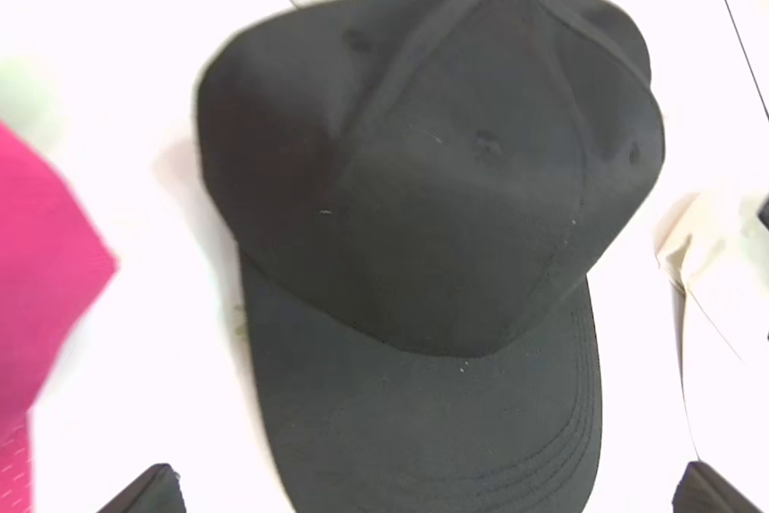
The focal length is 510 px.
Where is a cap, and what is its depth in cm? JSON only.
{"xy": [431, 122], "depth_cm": 15.6}
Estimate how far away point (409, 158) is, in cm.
15.4
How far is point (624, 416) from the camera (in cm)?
29.8
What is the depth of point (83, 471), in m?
0.17
